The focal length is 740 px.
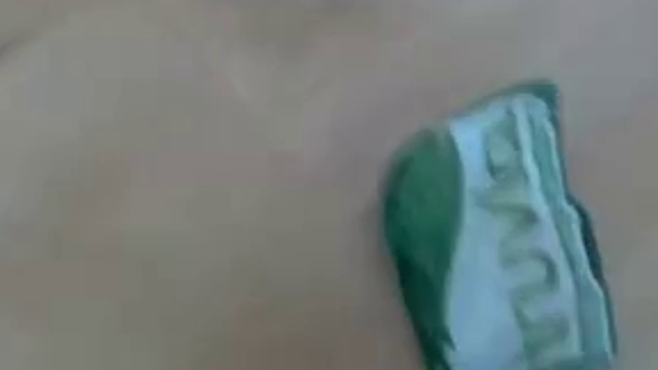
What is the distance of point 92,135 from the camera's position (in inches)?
4.66

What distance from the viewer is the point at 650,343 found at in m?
0.12

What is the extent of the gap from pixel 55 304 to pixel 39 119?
2.9cm

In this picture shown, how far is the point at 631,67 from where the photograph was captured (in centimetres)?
12.8

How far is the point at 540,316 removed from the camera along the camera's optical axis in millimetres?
109

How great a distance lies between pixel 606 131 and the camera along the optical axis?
125mm

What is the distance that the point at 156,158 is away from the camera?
11.8cm

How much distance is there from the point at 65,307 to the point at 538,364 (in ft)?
0.24

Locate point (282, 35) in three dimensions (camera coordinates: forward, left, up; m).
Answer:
(0.124, 0.007, 0.024)

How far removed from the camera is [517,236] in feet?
0.36

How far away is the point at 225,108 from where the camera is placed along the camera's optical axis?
121mm

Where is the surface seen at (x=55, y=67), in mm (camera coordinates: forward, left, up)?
(120, 42, 18)

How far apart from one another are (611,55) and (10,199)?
10.1 cm

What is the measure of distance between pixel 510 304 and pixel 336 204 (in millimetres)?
31

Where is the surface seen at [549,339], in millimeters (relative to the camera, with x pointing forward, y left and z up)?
(108, -34, -23)

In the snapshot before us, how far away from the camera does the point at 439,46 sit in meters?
0.13
